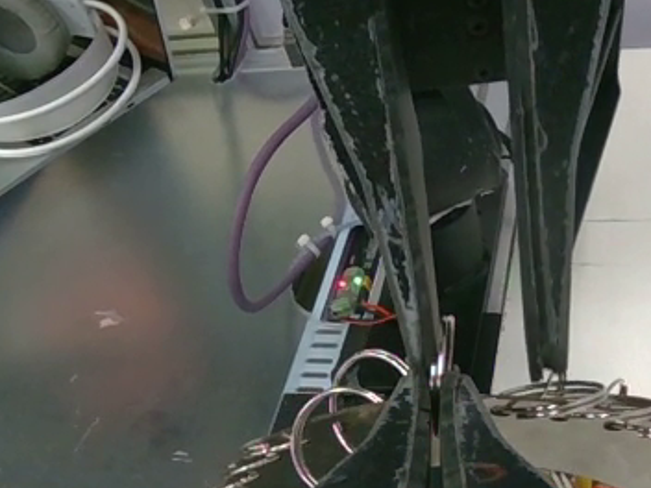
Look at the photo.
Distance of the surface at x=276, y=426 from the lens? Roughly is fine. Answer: About 48 cm.
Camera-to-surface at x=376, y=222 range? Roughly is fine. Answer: Looks like 15 cm.
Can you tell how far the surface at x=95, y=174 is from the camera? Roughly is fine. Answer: Roughly 72 cm.
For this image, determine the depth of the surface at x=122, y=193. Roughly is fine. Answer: About 69 cm from the camera.
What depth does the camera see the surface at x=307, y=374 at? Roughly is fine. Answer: Around 50 cm.
